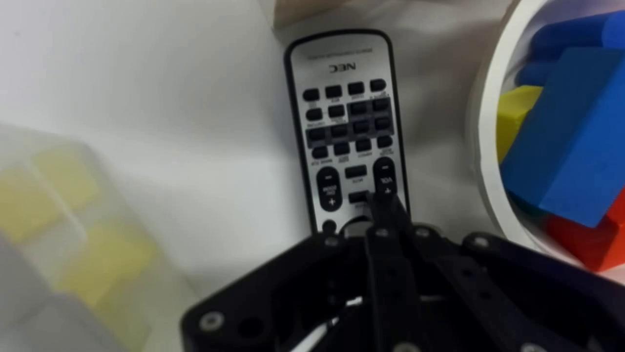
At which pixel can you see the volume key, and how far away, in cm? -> (384,172), 18.5 centimeters
